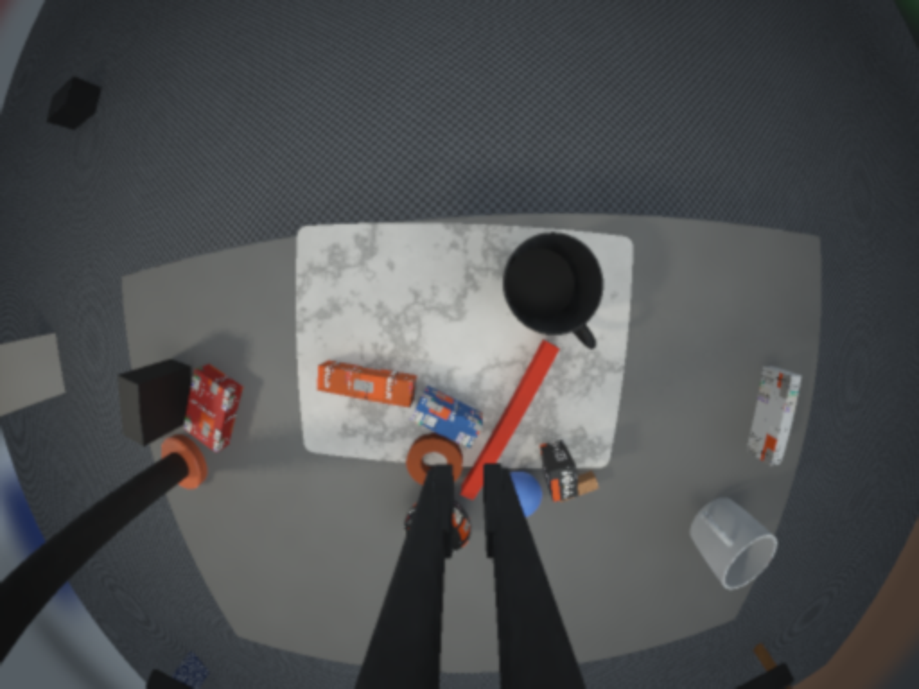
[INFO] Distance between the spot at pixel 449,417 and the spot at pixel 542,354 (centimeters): 11.8
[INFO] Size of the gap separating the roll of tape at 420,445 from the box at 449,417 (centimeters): 1.6
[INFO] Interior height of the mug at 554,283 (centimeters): 7.3
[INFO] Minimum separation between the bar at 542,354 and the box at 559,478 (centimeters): 4.2
